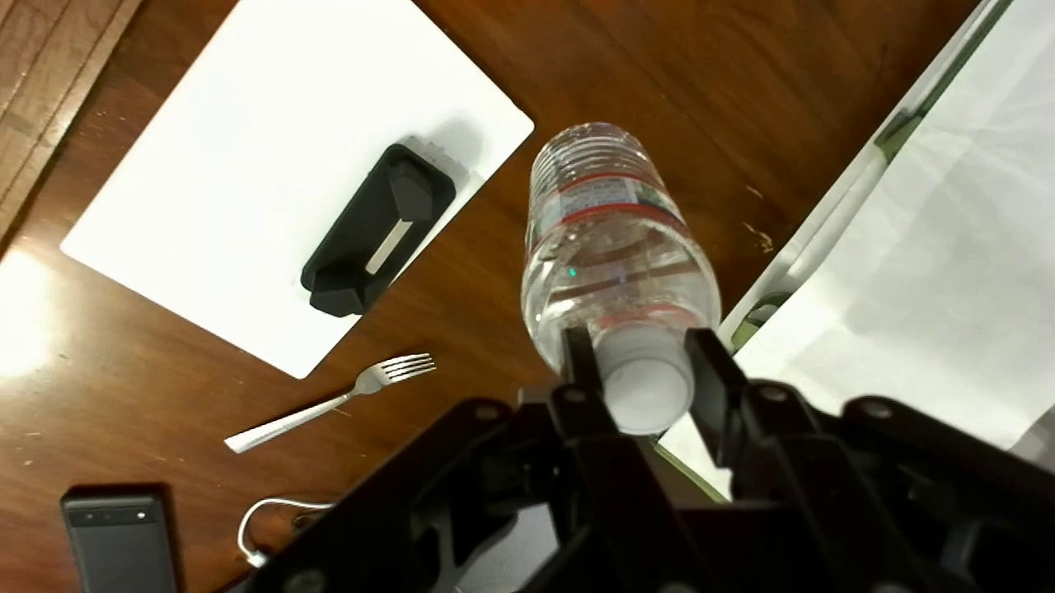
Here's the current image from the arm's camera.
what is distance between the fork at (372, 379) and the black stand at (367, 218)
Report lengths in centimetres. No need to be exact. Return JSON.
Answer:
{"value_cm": 16}
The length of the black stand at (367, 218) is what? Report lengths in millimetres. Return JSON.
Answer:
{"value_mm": 150}
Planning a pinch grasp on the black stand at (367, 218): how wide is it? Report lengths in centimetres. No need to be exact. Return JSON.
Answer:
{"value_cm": 6}
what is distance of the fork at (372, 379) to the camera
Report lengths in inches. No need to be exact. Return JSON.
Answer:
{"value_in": 22}
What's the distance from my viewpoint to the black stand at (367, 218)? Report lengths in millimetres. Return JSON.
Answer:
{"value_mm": 460}
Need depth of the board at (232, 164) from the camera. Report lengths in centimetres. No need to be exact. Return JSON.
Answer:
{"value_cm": 43}
